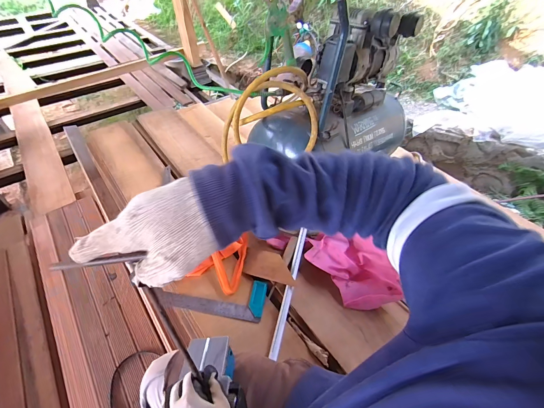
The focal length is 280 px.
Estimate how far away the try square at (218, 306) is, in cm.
77.3
